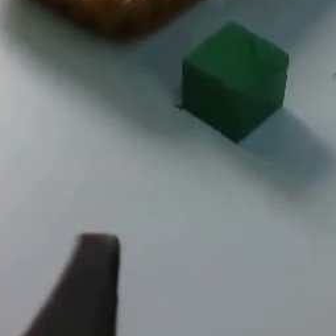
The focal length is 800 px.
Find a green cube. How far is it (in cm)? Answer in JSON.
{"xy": [233, 81], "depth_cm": 50.0}
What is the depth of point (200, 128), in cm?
54.0
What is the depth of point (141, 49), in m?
0.594
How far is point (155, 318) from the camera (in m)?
0.447
